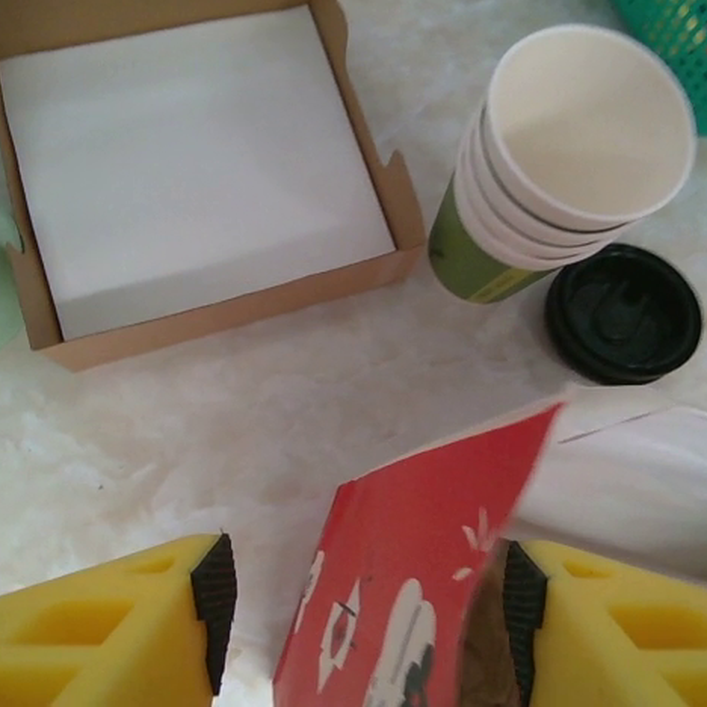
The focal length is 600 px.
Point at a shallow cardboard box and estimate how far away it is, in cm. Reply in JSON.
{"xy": [18, 18], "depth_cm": 34.1}
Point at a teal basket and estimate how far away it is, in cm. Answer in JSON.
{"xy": [706, 27], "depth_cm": 37.1}
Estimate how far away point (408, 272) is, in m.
0.363
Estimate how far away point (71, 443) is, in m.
0.326
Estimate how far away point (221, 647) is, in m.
0.089
